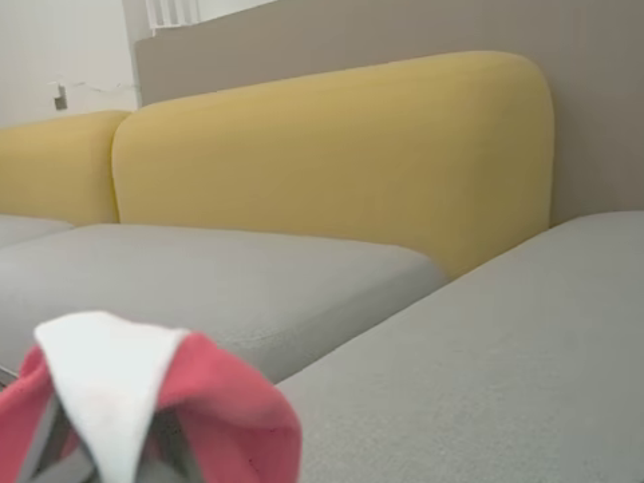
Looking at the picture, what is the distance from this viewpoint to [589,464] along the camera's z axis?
574 mm

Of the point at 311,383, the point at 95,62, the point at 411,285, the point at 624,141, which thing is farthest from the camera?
the point at 95,62

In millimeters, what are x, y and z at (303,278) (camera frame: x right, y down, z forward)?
(-34, 63, 1146)

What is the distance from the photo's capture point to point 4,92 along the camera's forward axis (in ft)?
9.877

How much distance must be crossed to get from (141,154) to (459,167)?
3.301ft

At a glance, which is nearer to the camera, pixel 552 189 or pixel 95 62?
pixel 552 189

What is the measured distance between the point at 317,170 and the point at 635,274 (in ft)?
2.319

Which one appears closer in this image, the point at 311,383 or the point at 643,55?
the point at 311,383

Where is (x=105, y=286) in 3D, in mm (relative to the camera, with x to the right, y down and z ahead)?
(-414, 85, 1224)

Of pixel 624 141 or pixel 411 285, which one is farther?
pixel 624 141

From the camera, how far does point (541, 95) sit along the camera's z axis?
1415 mm

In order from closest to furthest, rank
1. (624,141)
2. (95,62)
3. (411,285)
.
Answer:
(411,285)
(624,141)
(95,62)

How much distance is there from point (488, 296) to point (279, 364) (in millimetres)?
293

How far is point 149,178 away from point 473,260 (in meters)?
1.024

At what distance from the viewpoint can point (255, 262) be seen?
1.247 metres

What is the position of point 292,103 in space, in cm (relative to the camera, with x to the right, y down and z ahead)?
(-7.4, -31.7, 157.8)

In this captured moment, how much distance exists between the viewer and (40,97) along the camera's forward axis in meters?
2.816

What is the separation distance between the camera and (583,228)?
4.193 ft

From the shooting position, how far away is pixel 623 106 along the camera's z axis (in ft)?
4.613

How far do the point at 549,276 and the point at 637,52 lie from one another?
57.3cm

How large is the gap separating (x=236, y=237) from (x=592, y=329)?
795 mm

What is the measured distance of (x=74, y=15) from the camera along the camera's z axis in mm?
2523

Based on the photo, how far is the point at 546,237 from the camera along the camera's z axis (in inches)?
49.80
